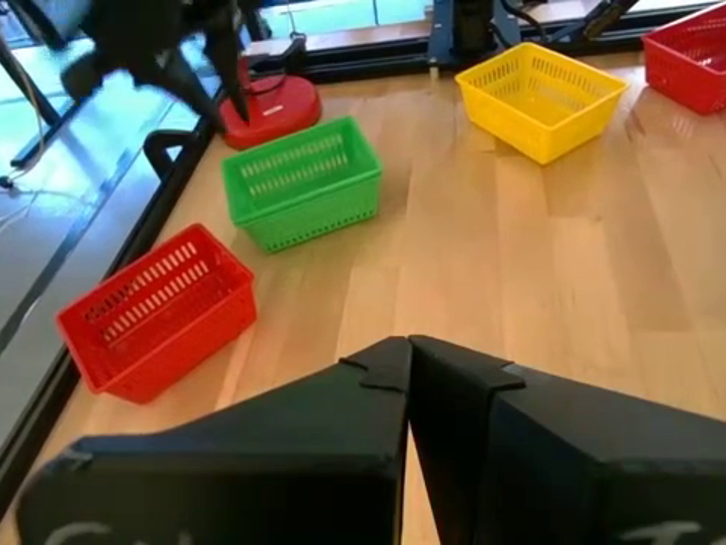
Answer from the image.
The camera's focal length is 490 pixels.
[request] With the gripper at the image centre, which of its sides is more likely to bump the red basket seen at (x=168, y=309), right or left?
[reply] left
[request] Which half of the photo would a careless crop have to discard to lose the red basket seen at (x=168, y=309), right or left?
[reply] left
